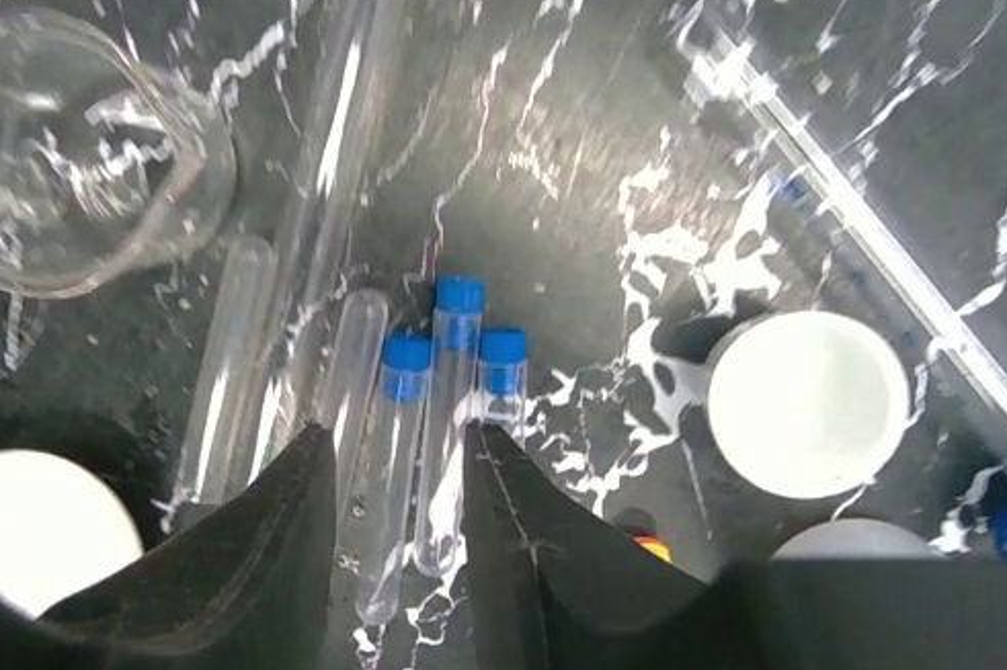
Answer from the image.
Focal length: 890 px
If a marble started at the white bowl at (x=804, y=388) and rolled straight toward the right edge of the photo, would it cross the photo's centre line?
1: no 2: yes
1
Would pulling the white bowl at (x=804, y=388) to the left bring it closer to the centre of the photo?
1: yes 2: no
1
